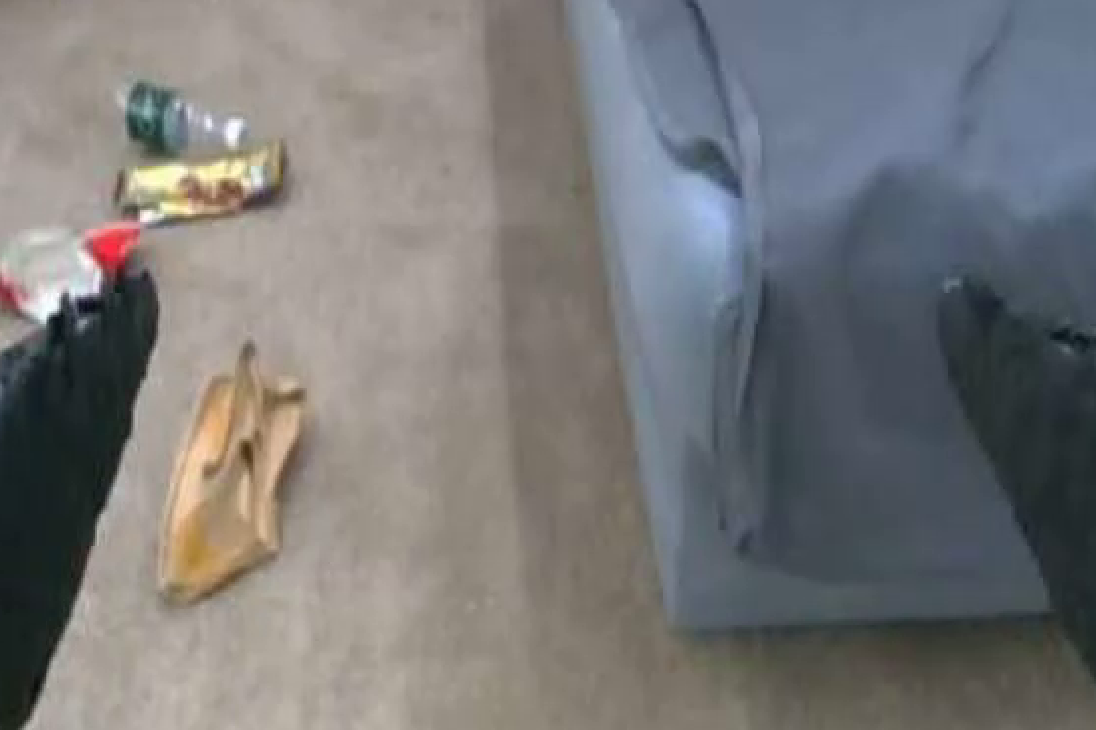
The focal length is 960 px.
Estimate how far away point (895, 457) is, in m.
0.551
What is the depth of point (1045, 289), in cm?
51.2
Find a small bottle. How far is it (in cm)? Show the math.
Position in the image: (167, 123)
Edges: (119, 103), (239, 152)
Size in the image = √((239 - 119)² + (152 - 103)²) = 130 px
Actual size ≈ 15.7 cm
Depth = focal length × actual size / size in the image = 960 × 15.7 / 130 = 115.9 cm
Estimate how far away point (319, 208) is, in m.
1.141
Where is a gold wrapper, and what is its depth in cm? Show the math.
Position in the image: (167, 192)
Edges: (118, 201), (284, 172)
Size in the image = √((284 - 118)² + (201 - 172)²) = 169 px
Actual size ≈ 20.0 cm
Depth = focal length × actual size / size in the image = 960 × 20.0 / 169 = 113.6 cm
